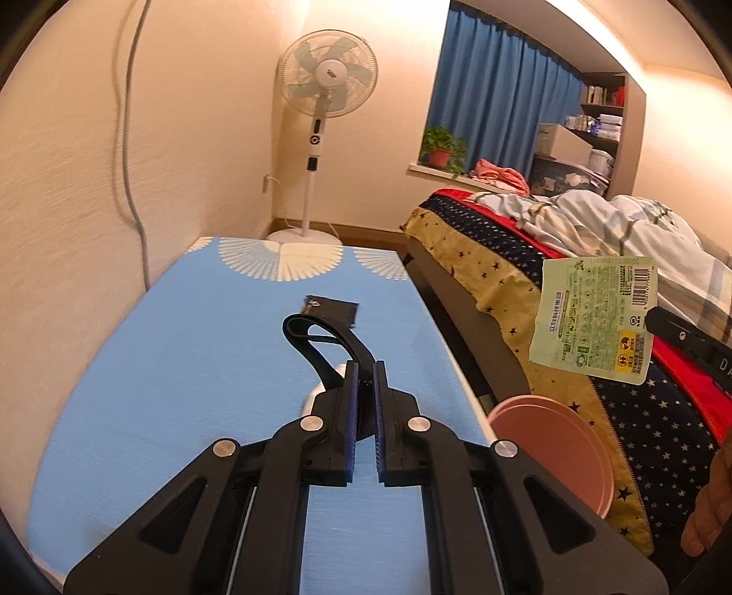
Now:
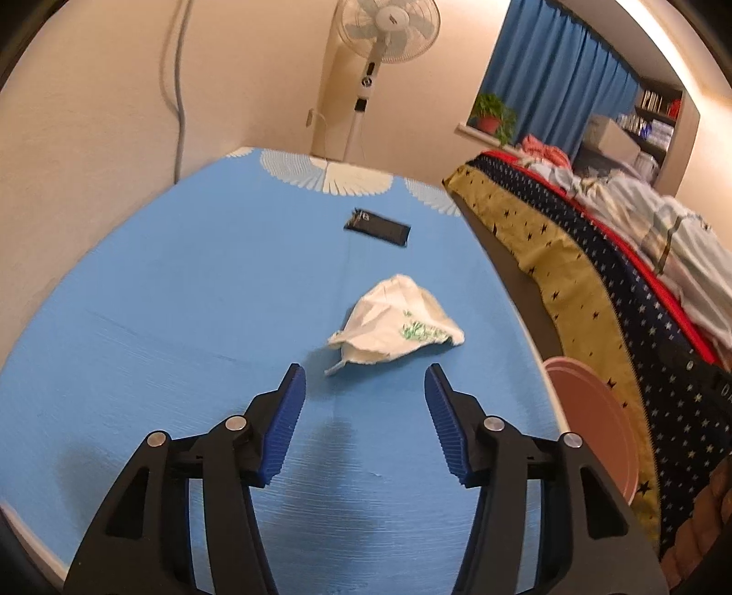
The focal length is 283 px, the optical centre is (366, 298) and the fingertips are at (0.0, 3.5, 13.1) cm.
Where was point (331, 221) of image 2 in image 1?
[285, 311]
